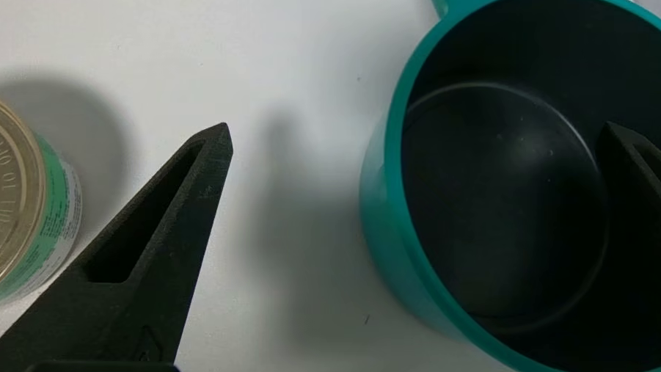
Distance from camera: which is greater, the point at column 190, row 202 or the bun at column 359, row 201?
I don't see a bun.
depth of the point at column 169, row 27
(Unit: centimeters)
About 18.9 cm from the camera.
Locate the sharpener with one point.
I don't see any sharpener in this image.
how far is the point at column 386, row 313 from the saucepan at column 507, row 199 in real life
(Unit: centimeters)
The distance is about 7.2 cm.
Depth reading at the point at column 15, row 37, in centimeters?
Looks like 17.4 cm.
